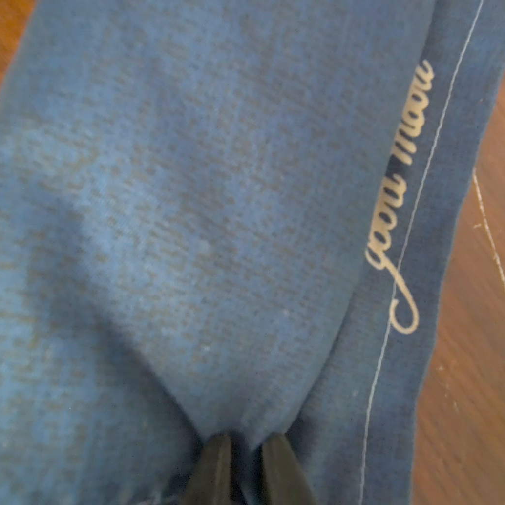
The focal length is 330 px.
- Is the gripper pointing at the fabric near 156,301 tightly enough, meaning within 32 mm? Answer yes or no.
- no
